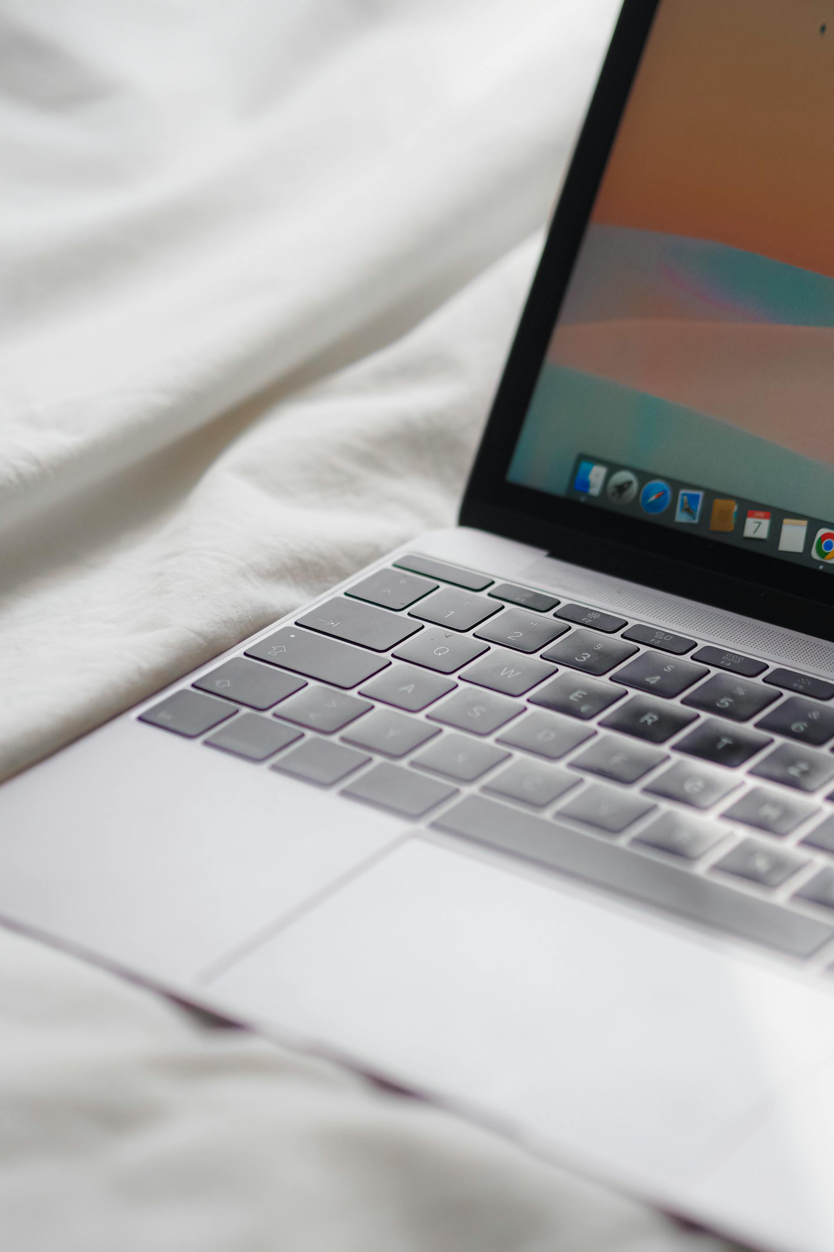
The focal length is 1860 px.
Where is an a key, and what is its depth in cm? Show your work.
Position in the image: (318, 656)
Edge pixels: (253, 644), (383, 669)
Span in pixels = sqrt((383 - 253)^2 + (669 - 644)^2) = 132 px
Actual span ≈ 3.0 cm
Distance from the camera = focal length * actual span / span in pixels = 1860 * 3.0 / 132 = 42.3 cm
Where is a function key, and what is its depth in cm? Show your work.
Position in the image: (444, 572)
Edge pixels: (398, 558), (491, 585)
Span in pixels = sqrt((491 - 398)^2 + (585 - 558)^2) = 97 px
Actual span ≈ 2.4 cm
Distance from the camera = focal length * actual span / span in pixels = 1860 * 2.4 / 97 = 46.0 cm
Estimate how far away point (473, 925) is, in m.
0.348
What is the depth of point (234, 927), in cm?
34.7
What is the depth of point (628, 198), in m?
0.450
